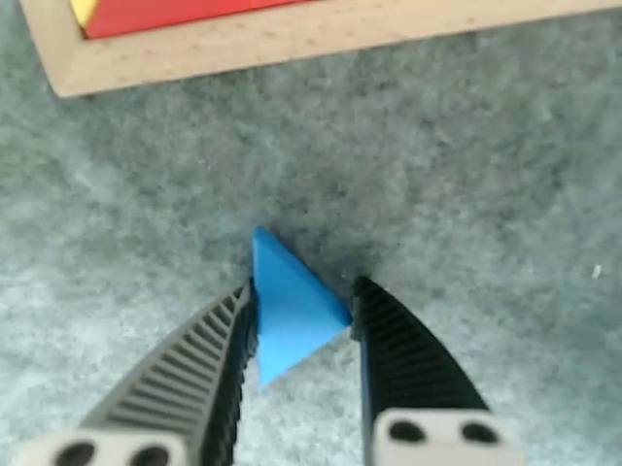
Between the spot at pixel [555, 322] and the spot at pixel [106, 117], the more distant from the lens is the spot at pixel [555, 322].
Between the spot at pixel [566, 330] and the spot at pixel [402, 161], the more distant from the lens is the spot at pixel [566, 330].
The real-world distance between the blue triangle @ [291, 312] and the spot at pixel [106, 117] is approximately 2.4 in.
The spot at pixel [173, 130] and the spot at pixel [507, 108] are 2.9 in apart.
